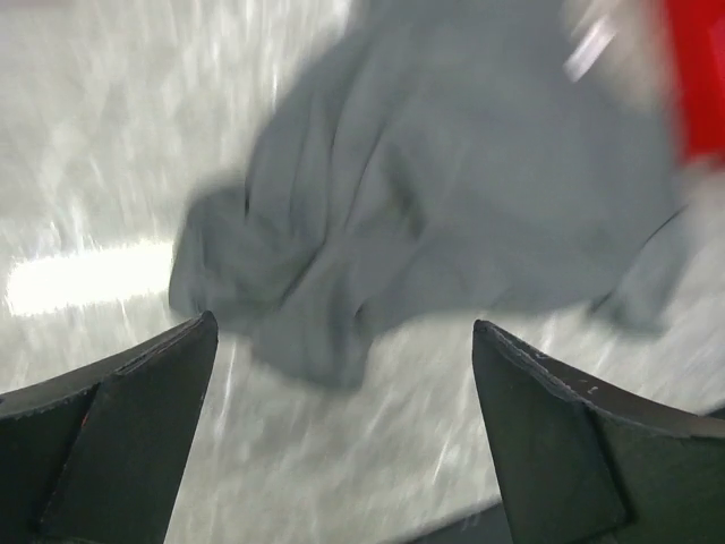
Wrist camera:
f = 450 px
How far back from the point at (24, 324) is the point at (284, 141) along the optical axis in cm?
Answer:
6.9
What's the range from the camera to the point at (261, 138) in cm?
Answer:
34.5
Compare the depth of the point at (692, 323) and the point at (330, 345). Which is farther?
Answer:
point at (692, 323)
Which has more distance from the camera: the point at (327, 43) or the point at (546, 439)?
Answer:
point at (327, 43)
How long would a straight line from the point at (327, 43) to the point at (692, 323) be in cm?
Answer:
48.3
